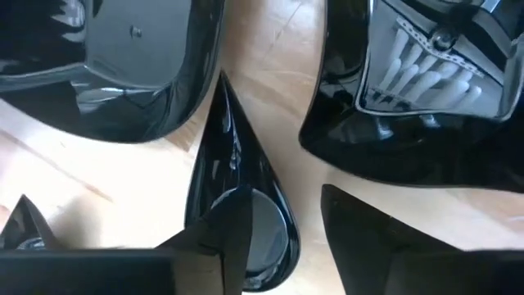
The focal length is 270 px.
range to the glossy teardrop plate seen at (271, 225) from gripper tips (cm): 1.7
